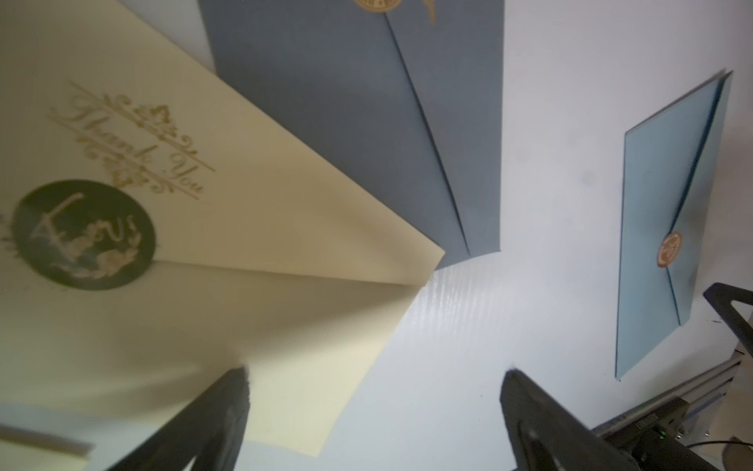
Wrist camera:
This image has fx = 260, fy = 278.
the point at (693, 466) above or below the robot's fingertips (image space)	below
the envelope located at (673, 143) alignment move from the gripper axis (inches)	right 8.0, up 2.3
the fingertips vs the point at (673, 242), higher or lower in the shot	lower
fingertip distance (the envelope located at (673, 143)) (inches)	9.7
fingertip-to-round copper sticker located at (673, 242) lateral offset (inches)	right 9.7
